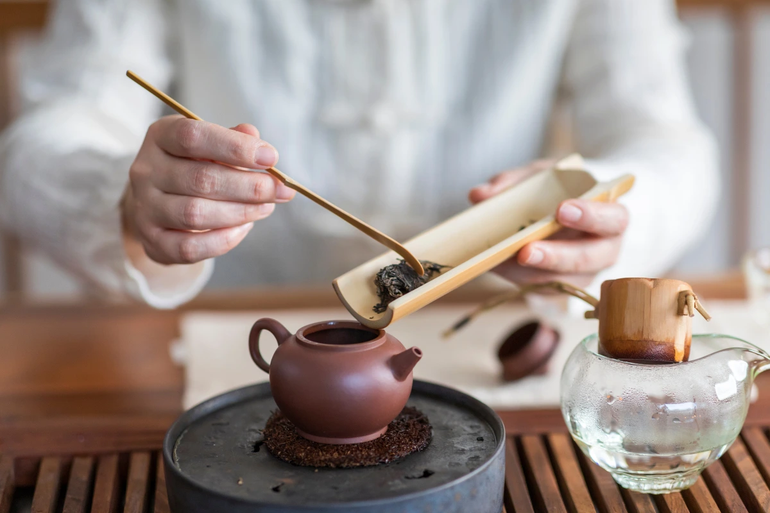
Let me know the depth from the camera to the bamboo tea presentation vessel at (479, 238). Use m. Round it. around 0.67 m
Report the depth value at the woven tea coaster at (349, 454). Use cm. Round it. around 54 cm
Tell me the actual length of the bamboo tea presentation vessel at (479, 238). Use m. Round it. around 0.20 m
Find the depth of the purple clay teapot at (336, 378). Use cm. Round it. around 53 cm
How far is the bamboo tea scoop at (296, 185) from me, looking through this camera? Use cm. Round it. around 57 cm
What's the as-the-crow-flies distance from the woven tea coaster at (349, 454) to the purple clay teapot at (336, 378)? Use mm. around 40 mm
